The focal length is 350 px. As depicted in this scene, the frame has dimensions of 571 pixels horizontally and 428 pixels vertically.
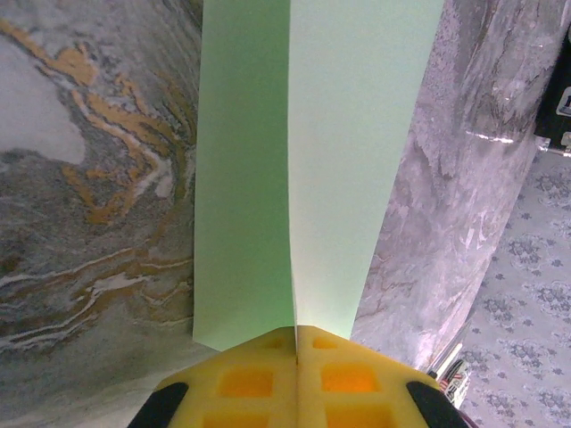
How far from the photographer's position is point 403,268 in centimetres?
21.4

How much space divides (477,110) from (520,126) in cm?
15.6

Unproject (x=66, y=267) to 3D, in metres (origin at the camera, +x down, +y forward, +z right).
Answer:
(0.009, 0.062, -0.040)

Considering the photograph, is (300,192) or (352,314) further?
(352,314)

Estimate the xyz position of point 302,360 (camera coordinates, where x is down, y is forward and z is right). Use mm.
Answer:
(29, 70, 3)

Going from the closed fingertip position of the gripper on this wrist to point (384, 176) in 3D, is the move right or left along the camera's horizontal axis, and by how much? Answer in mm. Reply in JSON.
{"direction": "right", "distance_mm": 37}

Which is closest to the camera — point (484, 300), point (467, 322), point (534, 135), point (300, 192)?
point (300, 192)

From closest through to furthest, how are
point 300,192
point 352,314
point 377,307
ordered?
point 300,192 → point 352,314 → point 377,307

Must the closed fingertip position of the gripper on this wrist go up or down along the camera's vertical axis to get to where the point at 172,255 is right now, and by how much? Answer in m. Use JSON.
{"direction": "up", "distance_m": 0.026}

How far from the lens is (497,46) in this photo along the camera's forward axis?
196 millimetres

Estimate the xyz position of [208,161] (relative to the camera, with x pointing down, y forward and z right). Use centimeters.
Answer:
(-1.1, 7.5, -1.8)

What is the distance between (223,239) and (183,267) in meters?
0.01

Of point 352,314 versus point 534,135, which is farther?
point 534,135

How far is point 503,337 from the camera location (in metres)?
0.62

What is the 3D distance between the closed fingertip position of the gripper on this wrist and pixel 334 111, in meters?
0.07

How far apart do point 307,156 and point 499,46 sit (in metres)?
0.17

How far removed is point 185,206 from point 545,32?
12.76 inches

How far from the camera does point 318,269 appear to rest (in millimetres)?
127

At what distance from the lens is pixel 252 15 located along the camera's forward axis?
69 millimetres

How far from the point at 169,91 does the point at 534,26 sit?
280 mm

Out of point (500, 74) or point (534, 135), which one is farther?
point (534, 135)

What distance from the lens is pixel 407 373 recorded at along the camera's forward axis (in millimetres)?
65

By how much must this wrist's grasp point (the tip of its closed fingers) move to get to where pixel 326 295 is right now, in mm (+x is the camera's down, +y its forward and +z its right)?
(-3, 48, 14)

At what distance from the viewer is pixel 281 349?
7.6 centimetres

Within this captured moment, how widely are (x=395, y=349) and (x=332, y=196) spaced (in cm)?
20.9

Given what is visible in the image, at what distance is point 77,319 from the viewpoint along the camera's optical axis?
0.07 m

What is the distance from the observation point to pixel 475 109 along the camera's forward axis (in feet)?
0.68
